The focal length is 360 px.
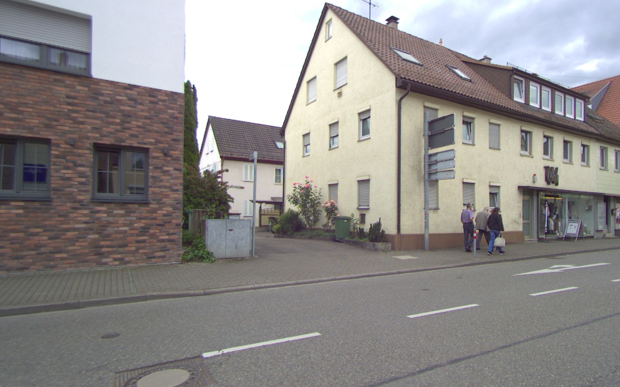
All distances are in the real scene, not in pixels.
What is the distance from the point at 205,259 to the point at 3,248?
4.01m

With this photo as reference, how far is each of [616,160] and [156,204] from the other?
1085 inches

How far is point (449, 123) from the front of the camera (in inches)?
489

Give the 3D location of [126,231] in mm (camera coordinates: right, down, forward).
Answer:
(-4310, 869, 8670)

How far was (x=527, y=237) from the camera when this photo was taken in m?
17.1

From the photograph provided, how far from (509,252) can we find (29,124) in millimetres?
14144

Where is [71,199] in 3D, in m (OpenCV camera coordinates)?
(-5.27, 0.13, 8.20)

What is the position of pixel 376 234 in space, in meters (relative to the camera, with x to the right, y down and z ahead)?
(2.44, 1.44, 13.06)

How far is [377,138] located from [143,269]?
9.25 m

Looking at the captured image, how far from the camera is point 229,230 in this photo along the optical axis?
10.0 metres

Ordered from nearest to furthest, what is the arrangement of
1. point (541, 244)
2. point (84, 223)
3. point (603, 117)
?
point (84, 223) → point (541, 244) → point (603, 117)

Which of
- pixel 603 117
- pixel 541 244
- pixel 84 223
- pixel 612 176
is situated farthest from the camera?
pixel 603 117

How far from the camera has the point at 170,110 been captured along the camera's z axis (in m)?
9.24

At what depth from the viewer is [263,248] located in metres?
11.3

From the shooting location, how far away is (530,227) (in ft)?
57.3

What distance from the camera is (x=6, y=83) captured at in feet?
25.5

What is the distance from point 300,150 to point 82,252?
12.6 meters

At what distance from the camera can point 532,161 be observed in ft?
57.8

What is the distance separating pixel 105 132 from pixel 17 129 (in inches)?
61.2

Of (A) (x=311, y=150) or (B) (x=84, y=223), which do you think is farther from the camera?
(A) (x=311, y=150)

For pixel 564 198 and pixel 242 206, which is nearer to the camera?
pixel 564 198

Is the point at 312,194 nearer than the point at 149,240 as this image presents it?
No

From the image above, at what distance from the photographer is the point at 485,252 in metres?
12.3
